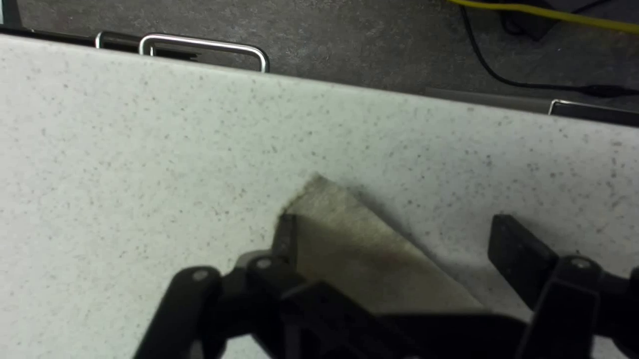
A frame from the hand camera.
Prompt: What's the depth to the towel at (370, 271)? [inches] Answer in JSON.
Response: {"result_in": 6.8}

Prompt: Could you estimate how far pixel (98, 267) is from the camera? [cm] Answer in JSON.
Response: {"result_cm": 21.6}

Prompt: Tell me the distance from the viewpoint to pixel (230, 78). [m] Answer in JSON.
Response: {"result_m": 0.173}

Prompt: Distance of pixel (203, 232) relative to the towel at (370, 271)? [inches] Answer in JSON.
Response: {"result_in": 3.6}

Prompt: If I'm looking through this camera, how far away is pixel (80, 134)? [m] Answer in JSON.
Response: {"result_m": 0.195}

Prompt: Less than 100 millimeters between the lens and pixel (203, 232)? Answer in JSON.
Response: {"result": false}

